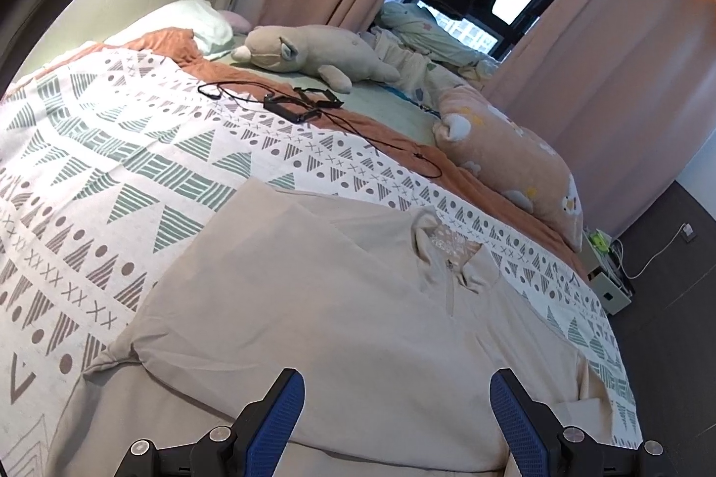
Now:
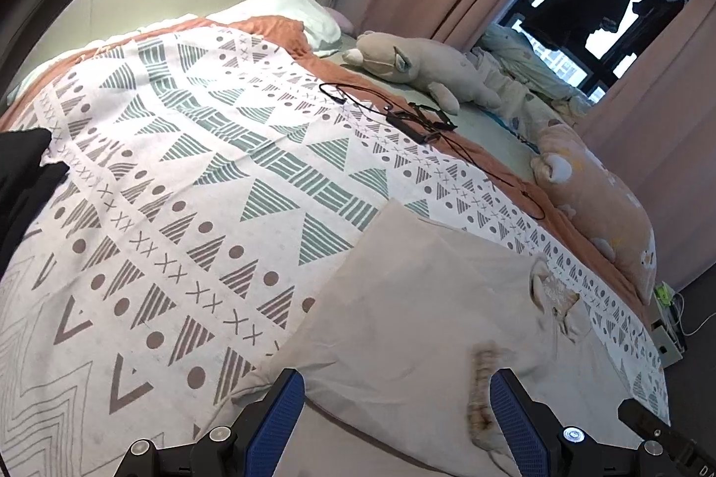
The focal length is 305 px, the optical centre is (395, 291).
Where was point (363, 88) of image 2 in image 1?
[246, 82]
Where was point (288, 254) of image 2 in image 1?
[144, 245]
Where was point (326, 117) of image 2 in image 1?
[198, 115]
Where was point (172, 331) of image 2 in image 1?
[50, 327]
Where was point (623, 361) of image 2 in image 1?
[550, 308]
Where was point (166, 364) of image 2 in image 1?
[44, 354]
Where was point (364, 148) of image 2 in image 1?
[232, 136]
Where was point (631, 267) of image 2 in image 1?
[553, 215]
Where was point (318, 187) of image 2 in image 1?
[180, 180]
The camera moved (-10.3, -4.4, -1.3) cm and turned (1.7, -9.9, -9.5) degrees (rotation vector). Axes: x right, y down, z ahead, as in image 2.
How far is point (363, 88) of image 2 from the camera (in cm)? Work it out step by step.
Match in image 1: (246, 82)
Lens distortion: too large to triangulate
Depth ≈ 64.2 cm
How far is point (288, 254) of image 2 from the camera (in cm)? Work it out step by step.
Match in image 1: (144, 245)
Lens distortion: too large to triangulate
Depth ≈ 29.6 cm
